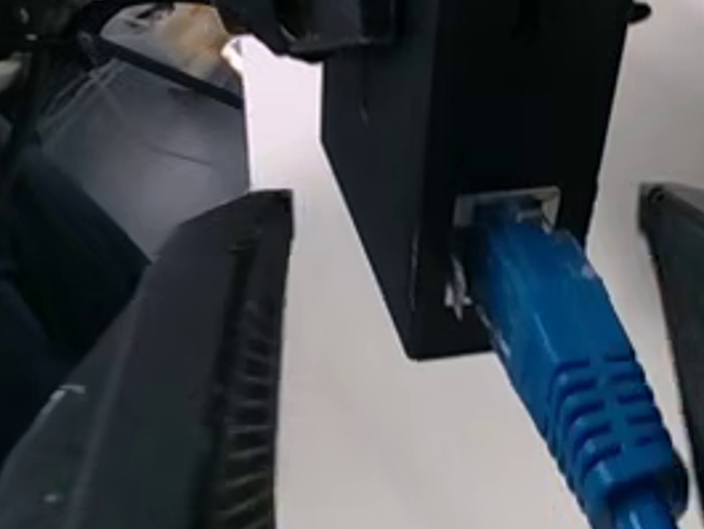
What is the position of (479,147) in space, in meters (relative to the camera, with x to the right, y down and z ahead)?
(0.013, -0.012, 0.107)

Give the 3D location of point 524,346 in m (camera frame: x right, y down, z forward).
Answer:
(0.016, 0.007, 0.098)

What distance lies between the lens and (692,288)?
0.095 m

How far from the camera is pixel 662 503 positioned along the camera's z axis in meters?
0.081

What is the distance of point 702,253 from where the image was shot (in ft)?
0.298

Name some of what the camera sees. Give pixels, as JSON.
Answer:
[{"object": "cable", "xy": [575, 370]}]

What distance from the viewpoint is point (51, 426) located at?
0.068 m

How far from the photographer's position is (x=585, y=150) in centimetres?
10.9

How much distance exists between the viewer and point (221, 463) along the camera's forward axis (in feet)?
0.211

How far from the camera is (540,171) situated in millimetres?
110

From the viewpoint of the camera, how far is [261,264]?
90 mm

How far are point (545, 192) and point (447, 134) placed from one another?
0.015 metres

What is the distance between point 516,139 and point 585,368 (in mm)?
28
